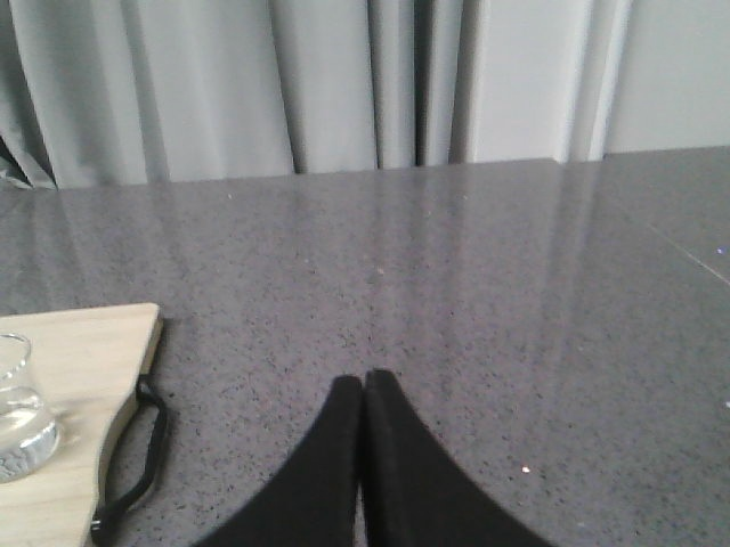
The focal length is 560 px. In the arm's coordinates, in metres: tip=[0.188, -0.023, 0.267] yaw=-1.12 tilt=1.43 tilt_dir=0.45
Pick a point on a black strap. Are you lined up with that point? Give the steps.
Black strap: pixel (107, 517)
Spot straight below the gripper: below the image
Error right in the image ≈ -0.125 m
Error up in the image ≈ 0.090 m
Image right, in the arm's axes = (cos(yaw), sin(yaw)) = (cos(-1.12), sin(-1.12)) = (0.436, -0.900)
Image up, in the arm's axes = (-sin(yaw), cos(yaw)) = (0.900, 0.436)
Move = error right × image right + error up × image up = -0.125 × (0.436, -0.900) + 0.090 × (0.900, 0.436) = (0.027, 0.152) m
New position = tip + move = (0.188, -0.023) + (0.027, 0.152) = (0.215, 0.129) m
Length of the move = √(0.027² + 0.152²) = 0.154 m
Lined up (within 0.02 m)? 0.154 ≥ 0.02, so no
